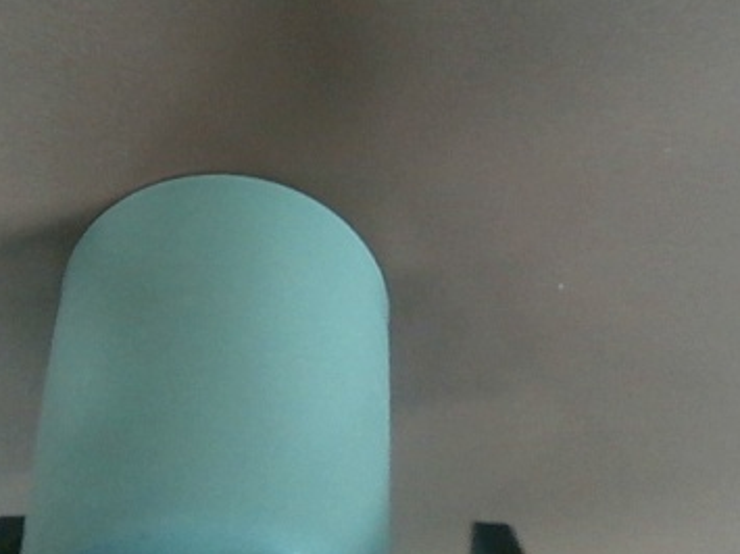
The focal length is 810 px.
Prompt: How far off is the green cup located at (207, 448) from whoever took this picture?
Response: around 11.6 cm

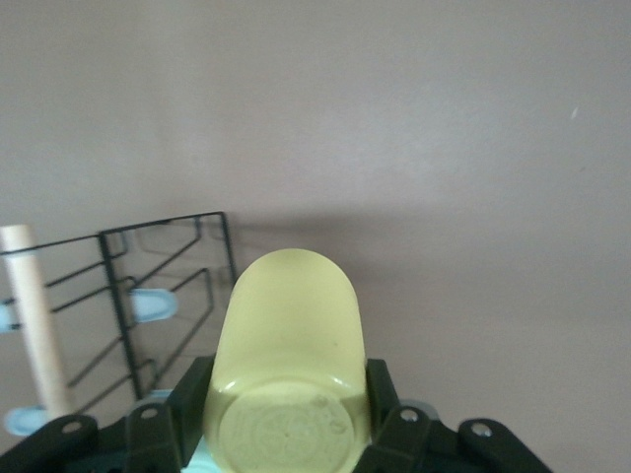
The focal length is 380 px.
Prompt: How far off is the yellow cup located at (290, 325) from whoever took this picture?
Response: around 13.6 cm

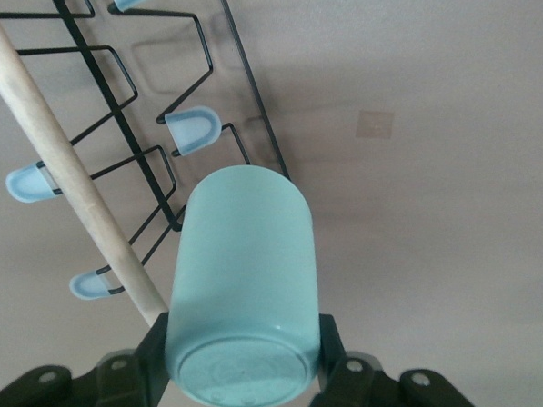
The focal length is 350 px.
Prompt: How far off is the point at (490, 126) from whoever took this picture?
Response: around 29.5 cm

